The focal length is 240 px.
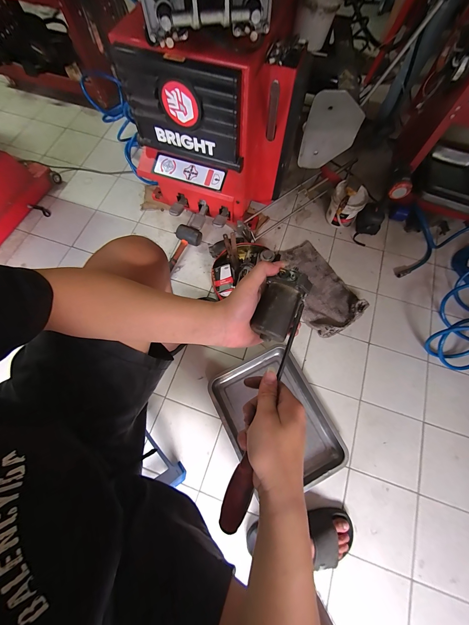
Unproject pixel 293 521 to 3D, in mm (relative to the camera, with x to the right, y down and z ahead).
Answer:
(51, 183, 212)

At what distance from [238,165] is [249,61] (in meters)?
0.227

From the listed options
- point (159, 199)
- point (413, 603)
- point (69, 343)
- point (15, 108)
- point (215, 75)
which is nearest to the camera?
point (69, 343)

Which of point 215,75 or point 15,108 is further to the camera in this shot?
point 15,108

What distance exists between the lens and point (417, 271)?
3.067 ft

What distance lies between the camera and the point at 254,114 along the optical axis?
2.300ft

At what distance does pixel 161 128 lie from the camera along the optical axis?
0.698m

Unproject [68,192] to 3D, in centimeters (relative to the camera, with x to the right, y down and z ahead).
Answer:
(-71.3, -51.6, 104.2)

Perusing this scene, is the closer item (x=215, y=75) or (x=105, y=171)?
(x=215, y=75)

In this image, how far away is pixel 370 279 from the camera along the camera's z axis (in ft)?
3.042

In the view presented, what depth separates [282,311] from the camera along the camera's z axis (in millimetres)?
316

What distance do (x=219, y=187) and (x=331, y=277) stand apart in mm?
513

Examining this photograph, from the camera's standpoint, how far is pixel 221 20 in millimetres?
459

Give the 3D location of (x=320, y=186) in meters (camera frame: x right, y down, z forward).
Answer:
(0.349, -0.512, 0.988)

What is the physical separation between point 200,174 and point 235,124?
0.193 metres

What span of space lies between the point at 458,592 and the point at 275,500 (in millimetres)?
859

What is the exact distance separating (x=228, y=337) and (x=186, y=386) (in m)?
0.537

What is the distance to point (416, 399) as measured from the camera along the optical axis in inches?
30.93

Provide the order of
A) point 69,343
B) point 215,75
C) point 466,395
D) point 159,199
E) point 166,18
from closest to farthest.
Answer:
point 69,343 → point 166,18 → point 215,75 → point 466,395 → point 159,199

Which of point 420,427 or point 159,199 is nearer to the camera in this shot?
point 420,427

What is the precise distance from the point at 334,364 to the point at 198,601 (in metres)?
0.668

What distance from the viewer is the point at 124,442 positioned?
1.436 feet

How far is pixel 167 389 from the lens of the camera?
78.4 cm
